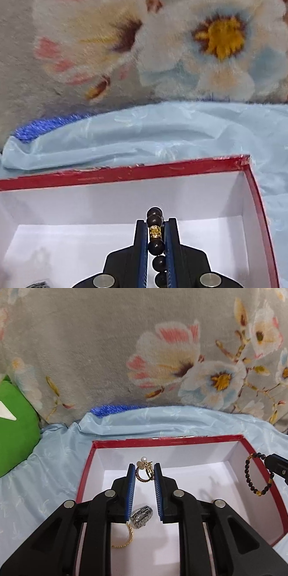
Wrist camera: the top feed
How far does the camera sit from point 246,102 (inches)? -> About 15.2in
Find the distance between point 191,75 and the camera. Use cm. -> About 36.6cm
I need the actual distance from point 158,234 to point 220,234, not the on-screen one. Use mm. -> About 177mm
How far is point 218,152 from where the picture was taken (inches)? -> About 13.7in
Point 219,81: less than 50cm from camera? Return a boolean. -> True
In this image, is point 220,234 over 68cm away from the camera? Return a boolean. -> False
